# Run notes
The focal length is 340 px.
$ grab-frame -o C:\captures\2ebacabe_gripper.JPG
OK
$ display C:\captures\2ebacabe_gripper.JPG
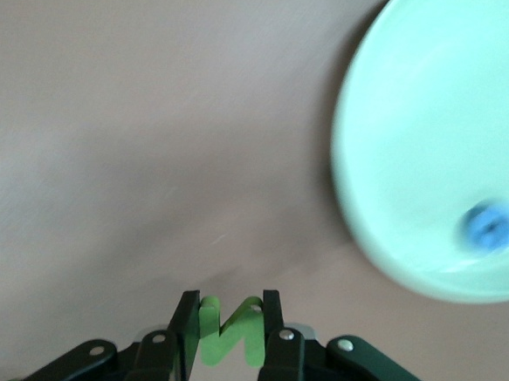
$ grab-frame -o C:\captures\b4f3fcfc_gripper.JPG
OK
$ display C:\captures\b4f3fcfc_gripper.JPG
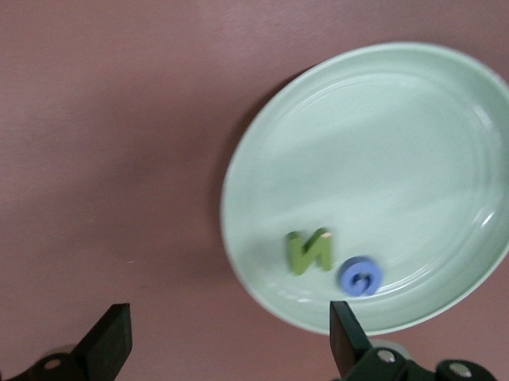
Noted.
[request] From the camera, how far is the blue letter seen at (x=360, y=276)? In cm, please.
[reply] 25.4 cm
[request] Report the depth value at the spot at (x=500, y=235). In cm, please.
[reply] 23.1 cm
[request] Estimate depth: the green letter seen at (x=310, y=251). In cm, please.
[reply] 23.9 cm
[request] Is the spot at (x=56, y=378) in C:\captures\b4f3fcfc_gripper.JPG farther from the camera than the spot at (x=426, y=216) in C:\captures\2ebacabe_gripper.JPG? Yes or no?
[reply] no
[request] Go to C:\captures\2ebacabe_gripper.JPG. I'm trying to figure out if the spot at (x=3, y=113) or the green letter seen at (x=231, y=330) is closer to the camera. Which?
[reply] the green letter seen at (x=231, y=330)
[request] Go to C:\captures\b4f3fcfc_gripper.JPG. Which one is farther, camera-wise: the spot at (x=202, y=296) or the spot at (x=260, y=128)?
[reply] the spot at (x=202, y=296)
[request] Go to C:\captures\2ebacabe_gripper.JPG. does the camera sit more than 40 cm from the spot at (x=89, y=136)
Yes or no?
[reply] no
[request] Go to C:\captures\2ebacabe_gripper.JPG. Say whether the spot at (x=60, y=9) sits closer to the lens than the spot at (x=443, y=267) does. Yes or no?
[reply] yes
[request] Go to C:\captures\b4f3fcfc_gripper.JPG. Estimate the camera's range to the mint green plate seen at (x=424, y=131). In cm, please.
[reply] 22.0 cm
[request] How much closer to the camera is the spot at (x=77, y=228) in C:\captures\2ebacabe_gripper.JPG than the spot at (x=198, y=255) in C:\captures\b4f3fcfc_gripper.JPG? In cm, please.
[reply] 4.7 cm
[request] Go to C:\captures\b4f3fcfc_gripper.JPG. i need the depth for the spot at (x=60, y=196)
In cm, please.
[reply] 22.3 cm
